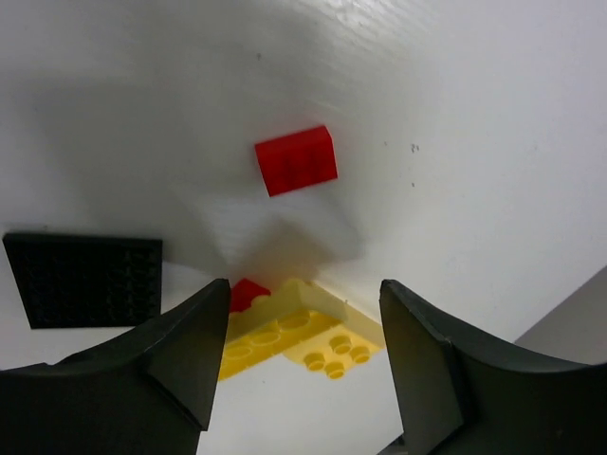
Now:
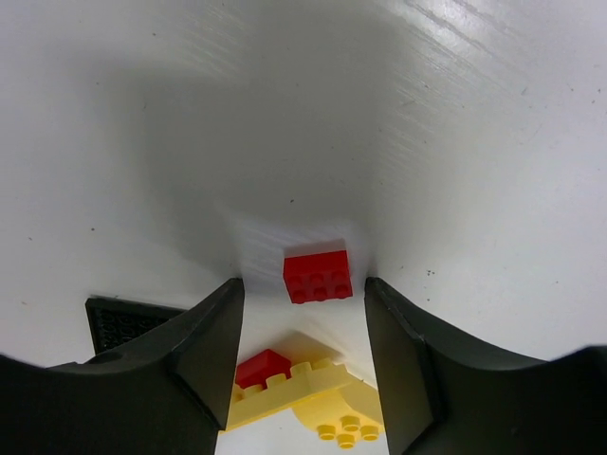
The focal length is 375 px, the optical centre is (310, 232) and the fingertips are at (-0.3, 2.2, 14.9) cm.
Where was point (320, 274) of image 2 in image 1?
[299, 157]
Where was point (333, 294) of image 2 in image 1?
[316, 178]
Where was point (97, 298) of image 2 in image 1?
[19, 232]
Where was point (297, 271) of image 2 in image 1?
[273, 153]
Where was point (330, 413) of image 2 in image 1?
[317, 339]
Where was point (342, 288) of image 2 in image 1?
[326, 170]
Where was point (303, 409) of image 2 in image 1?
[287, 342]
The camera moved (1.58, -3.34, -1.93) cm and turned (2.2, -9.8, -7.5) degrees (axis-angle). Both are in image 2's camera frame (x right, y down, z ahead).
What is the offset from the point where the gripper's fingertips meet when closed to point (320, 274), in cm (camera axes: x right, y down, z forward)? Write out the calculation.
Same point in image 1: (299, 157)
Lens distortion: small
Without the rotation = (299, 157) rotated by (-2.2, 9.8, 7.5) degrees = (372, 174)
Shift in y = 174 − 274 = -100 px
Pixels from centre = 174 − 232 = -58 px
Depth = (focal length × move down − pixels from centre × move ahead) ÷ shift = (375 × (-3.34) − (-58) × (-1.93)) ÷ (-100) = (-1252.5 − 111.94) ÷ (-100) = -1364.44 ÷ (-100) = 13.6 cm
Right of the camera = (x − centre x) × depth ÷ focal length = (320 − 310) × 13.6 ÷ 375 = 0.4 cm
Down from the camera = (y − centre y) × depth ÷ focal length = (274 − 232) × 13.6 ÷ 375 = 1.5 cm
Offset = (right, down, depth) − fingertips = (0.4, 1.5, 13.6) − (-0.3, 2.2, 14.9) = (0.7, -0.7, -1.3) cm
Is that point where the fingertips would close? maybe
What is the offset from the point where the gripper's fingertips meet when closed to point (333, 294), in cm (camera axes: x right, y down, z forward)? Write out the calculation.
Same point in image 1: (316, 178)
Lens distortion: small
Without the rotation = (316, 178) rotated by (-2.2, 9.8, 7.5) degrees = (387, 197)
Shift in y = 197 − 294 = -97 px
Pixels from centre = 197 − 232 = -35 px
Depth = (focal length × move down − pixels from centre × move ahead) ÷ shift = (375 × (-3.34) − (-35) × (-1.93)) ÷ (-97) = (-1252.5 − 67.55) ÷ (-97) = -1320.05 ÷ (-97) = 13.6 cm
Right of the camera = (x − centre x) × depth ÷ focal length = (333 − 310) × 13.6 ÷ 375 = 0.8 cm
Down from the camera = (y − centre y) × depth ÷ focal length = (294 − 232) × 13.6 ÷ 375 = 2.2 cm
Offset = (right, down, depth) − fingertips = (0.8, 2.2, 13.6) − (-0.3, 2.2, 14.9) = (1.1, 0.0, -1.3) cm
Is that point where the fingertips would close? yes
